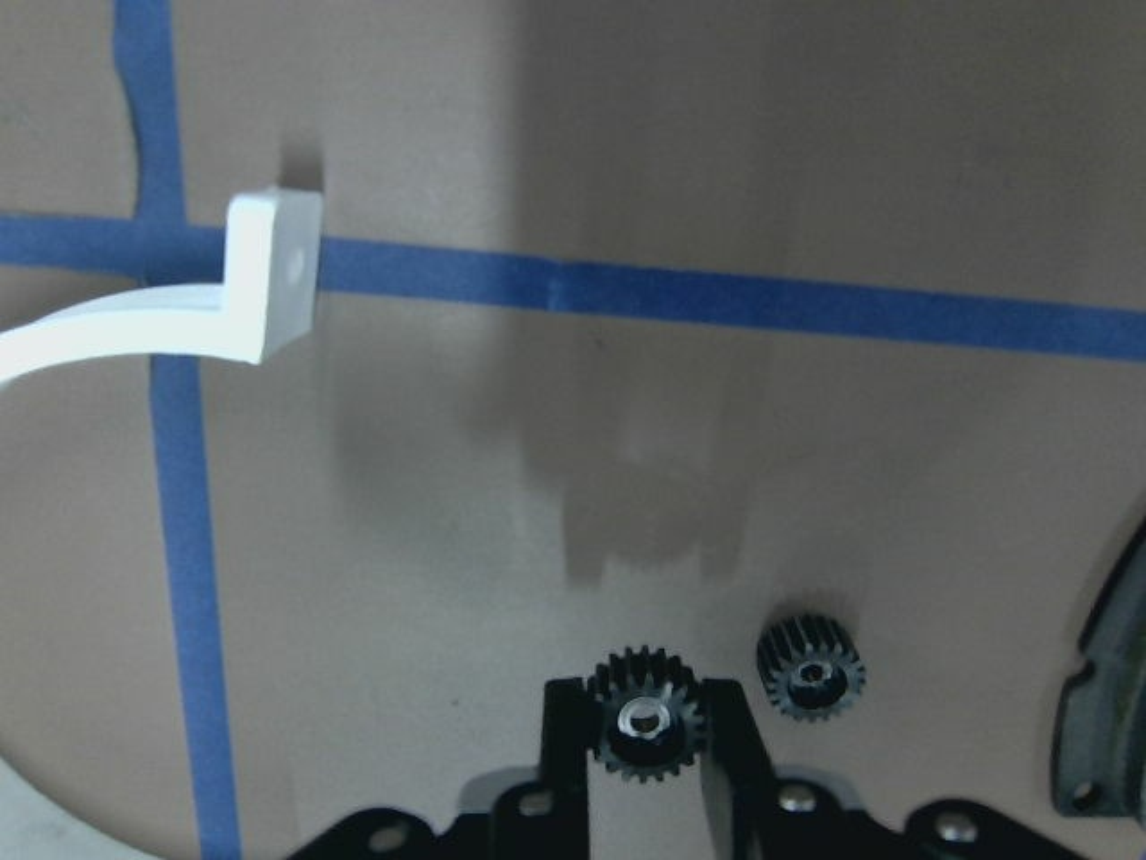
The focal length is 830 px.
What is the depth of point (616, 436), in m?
0.168
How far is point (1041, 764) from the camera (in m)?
0.205
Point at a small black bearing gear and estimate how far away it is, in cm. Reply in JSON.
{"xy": [813, 672], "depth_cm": 18.3}
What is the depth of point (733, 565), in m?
0.181
